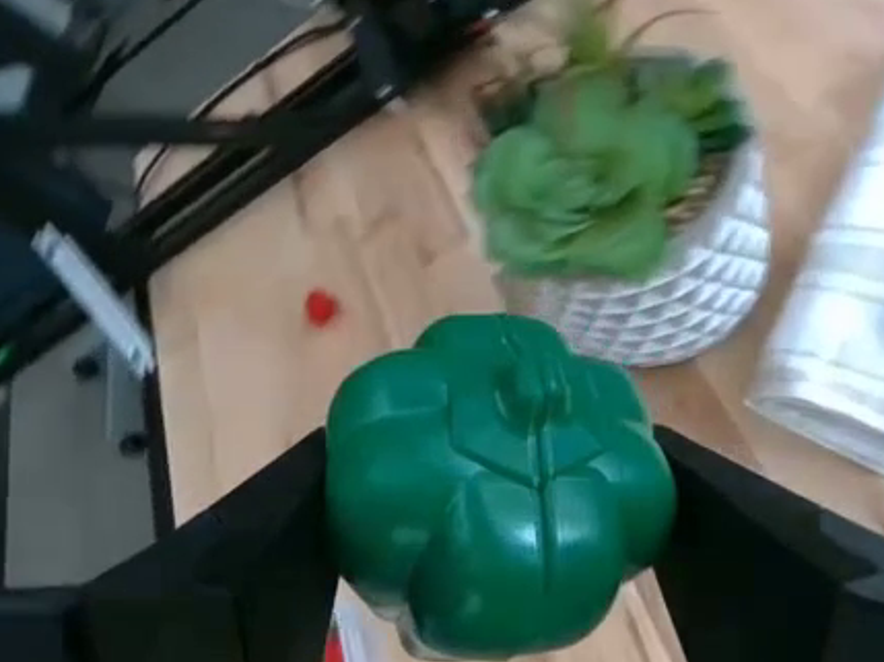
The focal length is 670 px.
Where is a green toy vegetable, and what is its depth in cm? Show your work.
Pixel: (503, 491)
Endpoints: (372, 364), (611, 603)
Apparent size = √((611 − 372)² + (603 − 364)²) = 338 px
Real size ≈ 4.2 cm
Distance from the camera = focal length × real size ÷ apparent size = 670 × 4.2 ÷ 338 = 8.3 cm
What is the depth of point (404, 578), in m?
0.08
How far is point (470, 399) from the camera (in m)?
0.08
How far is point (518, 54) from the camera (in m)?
0.54
